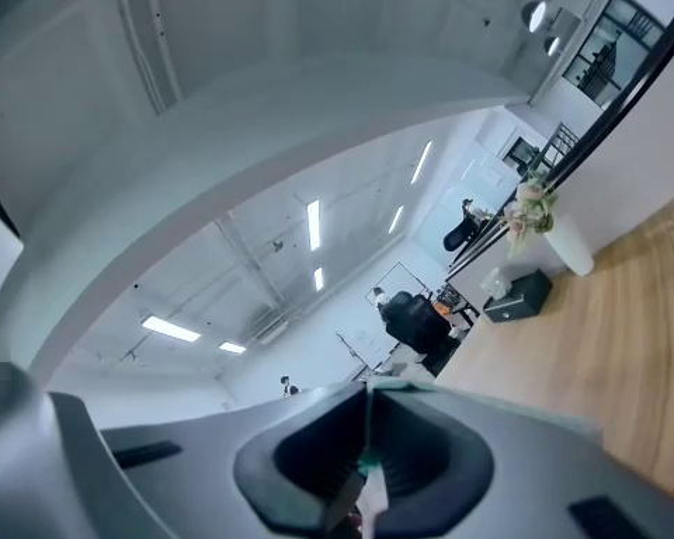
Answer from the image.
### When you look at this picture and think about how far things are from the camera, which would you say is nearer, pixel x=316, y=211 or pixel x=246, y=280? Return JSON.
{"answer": "pixel x=316, y=211"}

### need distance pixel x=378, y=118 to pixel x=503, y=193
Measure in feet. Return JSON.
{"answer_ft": 13.2}

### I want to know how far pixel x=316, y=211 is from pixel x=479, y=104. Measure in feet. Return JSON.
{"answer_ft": 9.7}

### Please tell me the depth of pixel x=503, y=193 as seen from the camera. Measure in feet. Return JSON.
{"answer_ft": 12.0}

